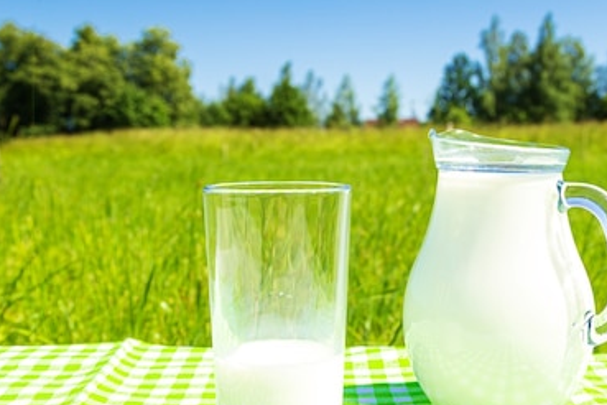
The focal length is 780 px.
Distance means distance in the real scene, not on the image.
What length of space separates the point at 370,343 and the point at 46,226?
7.07 ft

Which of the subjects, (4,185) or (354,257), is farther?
(4,185)

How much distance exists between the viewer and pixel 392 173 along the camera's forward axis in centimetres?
716

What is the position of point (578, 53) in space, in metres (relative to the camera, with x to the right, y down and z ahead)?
(19.77, -10.72, 54.89)

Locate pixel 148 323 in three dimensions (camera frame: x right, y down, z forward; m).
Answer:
(-0.42, 0.33, 2.18)

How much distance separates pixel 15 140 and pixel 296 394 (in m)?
25.6

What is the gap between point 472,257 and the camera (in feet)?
2.85

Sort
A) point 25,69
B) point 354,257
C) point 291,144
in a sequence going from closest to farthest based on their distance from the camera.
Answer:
point 354,257, point 291,144, point 25,69

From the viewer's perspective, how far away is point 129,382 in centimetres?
113

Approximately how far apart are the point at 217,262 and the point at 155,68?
4579 centimetres

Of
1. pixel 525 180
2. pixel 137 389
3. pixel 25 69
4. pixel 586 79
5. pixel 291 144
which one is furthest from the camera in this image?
pixel 586 79

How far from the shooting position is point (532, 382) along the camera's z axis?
0.85 m

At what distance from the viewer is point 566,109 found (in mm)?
50000

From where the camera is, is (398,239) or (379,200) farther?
(379,200)

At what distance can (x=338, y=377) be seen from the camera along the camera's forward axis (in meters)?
0.77

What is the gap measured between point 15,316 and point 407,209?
2.19m

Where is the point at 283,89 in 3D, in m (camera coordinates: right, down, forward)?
(-1.16, -6.77, 46.84)

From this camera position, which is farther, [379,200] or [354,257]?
[379,200]

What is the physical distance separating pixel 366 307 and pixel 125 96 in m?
39.1

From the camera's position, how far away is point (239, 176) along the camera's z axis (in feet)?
25.5

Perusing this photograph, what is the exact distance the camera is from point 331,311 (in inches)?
29.8

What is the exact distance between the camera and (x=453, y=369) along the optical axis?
0.87m

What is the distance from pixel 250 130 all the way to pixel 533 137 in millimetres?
9104
